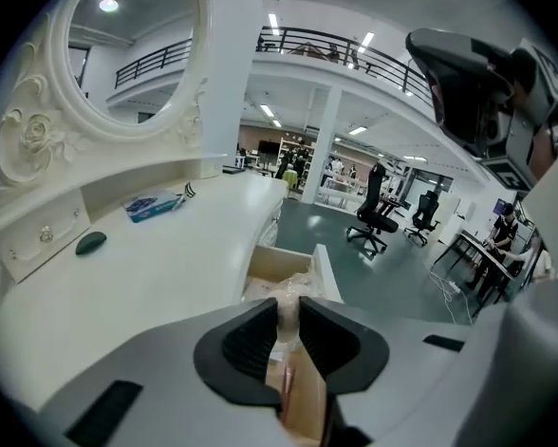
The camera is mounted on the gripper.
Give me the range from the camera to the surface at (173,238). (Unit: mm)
189 mm
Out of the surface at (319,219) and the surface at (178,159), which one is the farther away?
the surface at (319,219)
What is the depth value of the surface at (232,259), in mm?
182 mm
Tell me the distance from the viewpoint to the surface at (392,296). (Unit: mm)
1055 mm
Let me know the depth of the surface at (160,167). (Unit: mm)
374 mm
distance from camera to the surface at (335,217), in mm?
2574 mm
